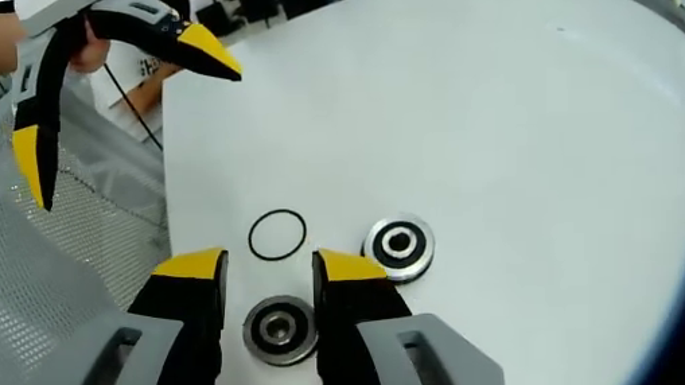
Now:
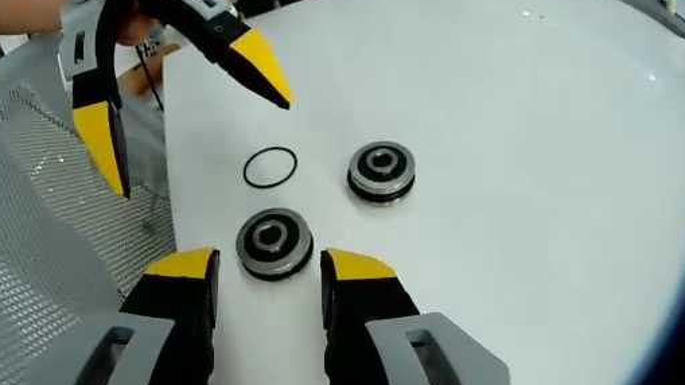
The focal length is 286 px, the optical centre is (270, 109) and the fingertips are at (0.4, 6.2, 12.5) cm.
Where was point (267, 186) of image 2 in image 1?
[274, 258]
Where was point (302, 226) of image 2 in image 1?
[309, 316]
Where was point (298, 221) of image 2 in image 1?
[306, 311]
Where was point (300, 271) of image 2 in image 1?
[310, 356]
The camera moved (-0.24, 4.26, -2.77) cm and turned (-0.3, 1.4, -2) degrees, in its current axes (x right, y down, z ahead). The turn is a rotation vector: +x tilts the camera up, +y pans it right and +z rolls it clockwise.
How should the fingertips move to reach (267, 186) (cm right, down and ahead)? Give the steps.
In image 1: (274, 258)
Lens distortion: too large to triangulate
Estimated depth ≈ 20.0 cm
Right of the camera = (x - centre x) · depth / focal length = (267 - 270) · 20.0 / 286 = -0.2 cm
Down from the camera = (y - centre y) · depth / focal length = (186 - 109) · 20.0 / 286 = 5.4 cm
From the fingertips = (right, down, depth) - fingertips = (-0.2, 5.4, 20.0) - (0.4, 6.2, 12.5) = (-0.6, -0.8, 7.5) cm
Between the fingers? no
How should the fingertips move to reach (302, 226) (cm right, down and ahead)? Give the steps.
In image 1: (309, 316)
Lens distortion: too large to triangulate
Estimated depth ≈ 14.4 cm
Right of the camera ≈ 1.7 cm
Down from the camera ≈ 6.3 cm
From the fingertips = (right, down, depth) - fingertips = (1.7, 6.3, 14.4) - (0.4, 6.2, 12.5) = (1.3, 0.1, 1.9) cm
Between the fingers? no
